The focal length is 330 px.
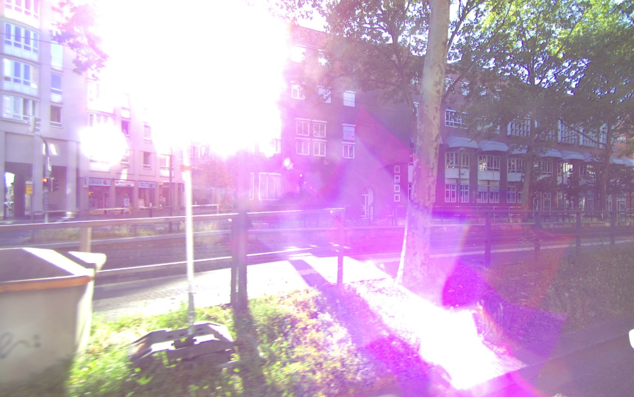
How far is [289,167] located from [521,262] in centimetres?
2587

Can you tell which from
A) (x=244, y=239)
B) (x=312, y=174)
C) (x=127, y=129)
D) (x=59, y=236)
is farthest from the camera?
(x=127, y=129)

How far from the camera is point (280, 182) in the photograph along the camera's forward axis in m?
30.9

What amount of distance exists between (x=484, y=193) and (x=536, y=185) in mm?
5726

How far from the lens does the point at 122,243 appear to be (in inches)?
423

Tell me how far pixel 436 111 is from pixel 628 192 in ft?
214

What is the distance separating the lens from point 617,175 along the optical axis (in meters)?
47.0

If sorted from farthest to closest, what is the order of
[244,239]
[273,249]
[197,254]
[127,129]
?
[127,129], [273,249], [197,254], [244,239]

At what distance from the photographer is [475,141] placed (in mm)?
41593

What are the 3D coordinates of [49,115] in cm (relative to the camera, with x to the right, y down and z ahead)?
(-2418, -715, 3063)

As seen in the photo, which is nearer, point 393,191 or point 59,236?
point 59,236

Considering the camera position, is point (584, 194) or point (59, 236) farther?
point (584, 194)

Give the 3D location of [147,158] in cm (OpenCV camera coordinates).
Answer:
(-1835, -414, 3662)

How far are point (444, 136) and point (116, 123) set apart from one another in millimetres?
35375

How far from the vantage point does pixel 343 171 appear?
3357 centimetres

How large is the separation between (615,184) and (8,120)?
231 ft

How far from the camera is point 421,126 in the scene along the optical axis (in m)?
4.95

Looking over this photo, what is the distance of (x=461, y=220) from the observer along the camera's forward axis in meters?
19.5

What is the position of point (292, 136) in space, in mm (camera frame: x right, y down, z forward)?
(-2279, -5580, 31287)

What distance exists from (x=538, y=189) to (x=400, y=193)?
2468 centimetres

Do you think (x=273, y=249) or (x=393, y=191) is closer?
(x=273, y=249)

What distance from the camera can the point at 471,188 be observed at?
41301mm

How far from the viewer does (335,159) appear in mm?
33234
